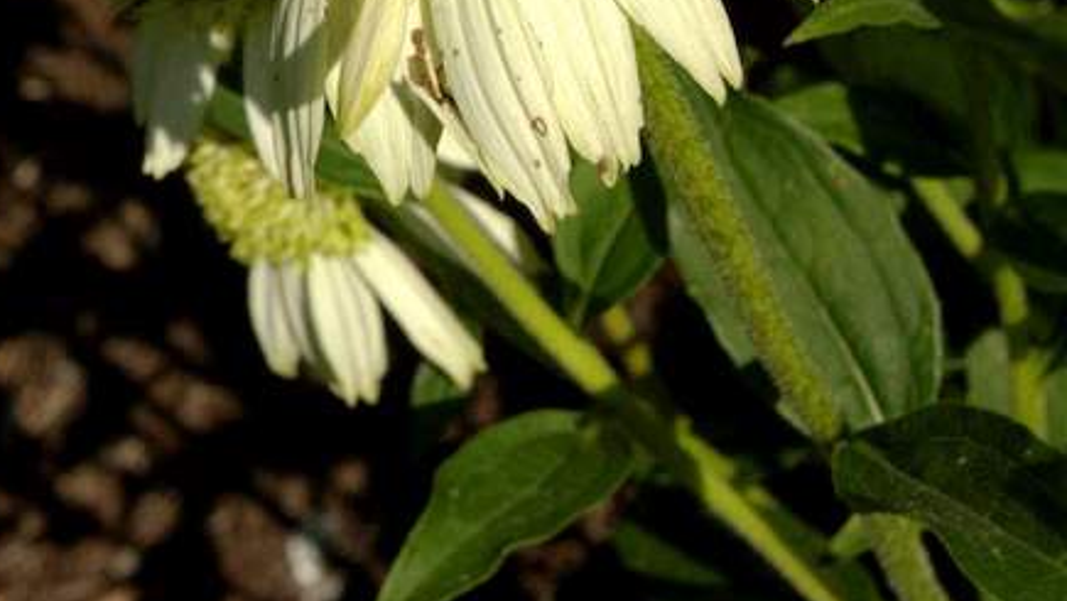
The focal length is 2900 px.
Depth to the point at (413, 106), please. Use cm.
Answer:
Somewhere near 32.2 centimeters.
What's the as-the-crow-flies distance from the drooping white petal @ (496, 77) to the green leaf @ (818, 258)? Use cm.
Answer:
My estimate is 8.4 centimeters.
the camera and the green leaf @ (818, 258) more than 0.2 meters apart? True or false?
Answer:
True
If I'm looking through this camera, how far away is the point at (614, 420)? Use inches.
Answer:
It's 14.6 inches away.
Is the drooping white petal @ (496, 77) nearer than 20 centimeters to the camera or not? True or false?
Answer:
False
